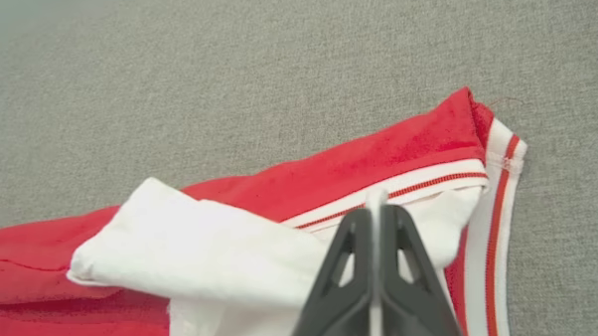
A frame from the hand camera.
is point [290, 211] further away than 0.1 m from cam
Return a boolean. true
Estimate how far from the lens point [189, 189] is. 27 cm
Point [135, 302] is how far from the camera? 25 cm
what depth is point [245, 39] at 33 cm
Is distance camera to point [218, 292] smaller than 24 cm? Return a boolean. true
